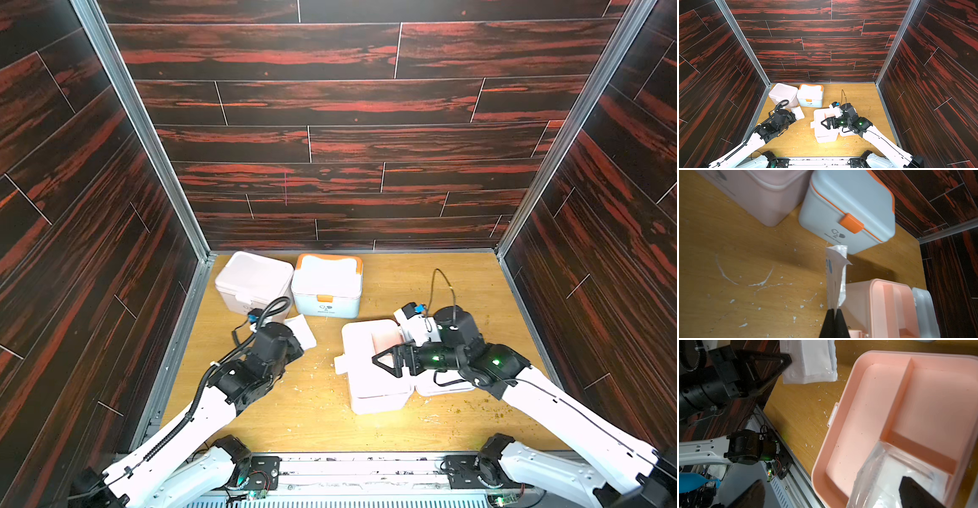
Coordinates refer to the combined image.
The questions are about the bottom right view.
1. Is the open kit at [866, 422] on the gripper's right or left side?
right
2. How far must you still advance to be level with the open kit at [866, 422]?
about 12.1 centimeters
